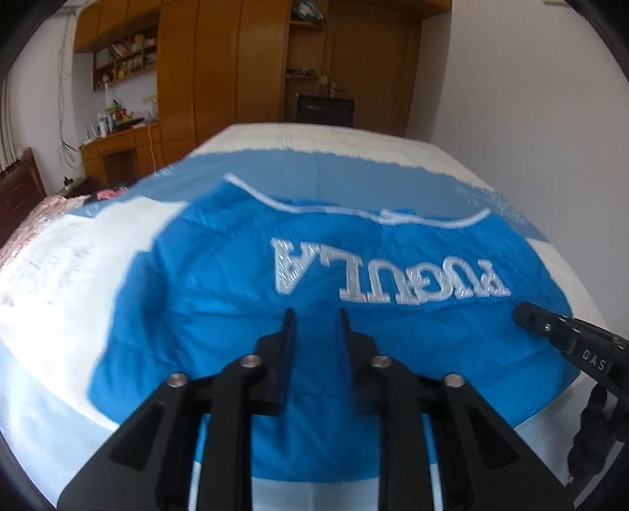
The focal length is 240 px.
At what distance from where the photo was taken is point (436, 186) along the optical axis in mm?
494

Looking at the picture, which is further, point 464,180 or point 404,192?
point 464,180

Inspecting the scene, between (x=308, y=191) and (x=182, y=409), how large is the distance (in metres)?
0.374

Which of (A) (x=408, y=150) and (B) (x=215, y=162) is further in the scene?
(A) (x=408, y=150)

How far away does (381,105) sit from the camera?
2183 millimetres

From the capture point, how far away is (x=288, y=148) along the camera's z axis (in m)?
0.600

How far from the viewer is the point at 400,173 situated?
20.69 inches

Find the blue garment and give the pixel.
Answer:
[244,298]

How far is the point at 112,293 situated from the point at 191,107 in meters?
1.985

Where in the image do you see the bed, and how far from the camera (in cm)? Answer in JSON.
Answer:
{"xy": [334, 135], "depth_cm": 78.8}

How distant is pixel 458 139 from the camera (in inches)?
58.35

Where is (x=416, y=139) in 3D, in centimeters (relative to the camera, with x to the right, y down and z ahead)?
(107.8, -125.1, 216.4)

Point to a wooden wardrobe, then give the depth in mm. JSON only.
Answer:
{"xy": [220, 70], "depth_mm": 1350}

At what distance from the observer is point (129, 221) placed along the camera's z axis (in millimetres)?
292

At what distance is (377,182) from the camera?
0.458 meters

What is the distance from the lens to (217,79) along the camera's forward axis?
1397 millimetres

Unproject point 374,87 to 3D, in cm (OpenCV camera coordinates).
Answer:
(63.7, -182.4, 204.3)

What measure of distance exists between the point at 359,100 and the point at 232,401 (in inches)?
108.24

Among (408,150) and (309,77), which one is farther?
(309,77)

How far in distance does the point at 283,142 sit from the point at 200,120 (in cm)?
150.1
